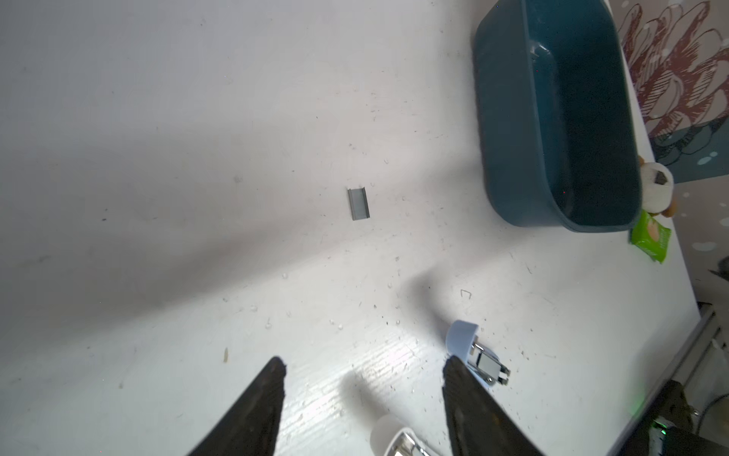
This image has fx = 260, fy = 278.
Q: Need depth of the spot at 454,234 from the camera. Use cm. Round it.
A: roughly 24 centimetres
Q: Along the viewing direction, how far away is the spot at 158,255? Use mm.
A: roughly 153 millimetres
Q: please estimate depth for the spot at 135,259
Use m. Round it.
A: roughly 0.15 metres
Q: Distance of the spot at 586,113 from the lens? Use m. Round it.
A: roughly 0.30 metres
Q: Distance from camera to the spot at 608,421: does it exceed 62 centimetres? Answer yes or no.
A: no
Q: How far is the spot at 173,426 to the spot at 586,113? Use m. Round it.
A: roughly 0.46 metres
